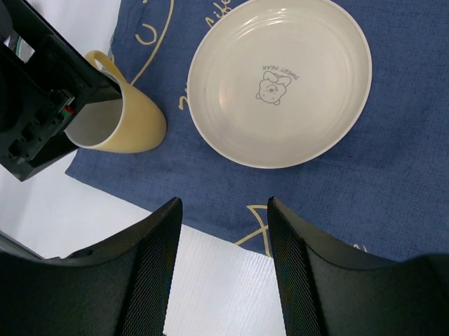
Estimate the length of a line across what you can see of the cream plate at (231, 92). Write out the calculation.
True span ~ 19.9 cm
Opposite edges: (186, 84), (370, 84)
Apparent span = 370 - 186 = 184 px
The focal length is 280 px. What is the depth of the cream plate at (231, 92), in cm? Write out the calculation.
Depth = focal length * true span / apparent span = 280 * 19.9 / 184 = 30.3 cm
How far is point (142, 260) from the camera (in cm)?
8.0
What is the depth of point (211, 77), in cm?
33.5
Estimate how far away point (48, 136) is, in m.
0.217
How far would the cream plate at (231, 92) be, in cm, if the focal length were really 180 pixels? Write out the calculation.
Depth = focal length * true span / apparent span = 180 * 19.9 / 184 = 19.5 cm
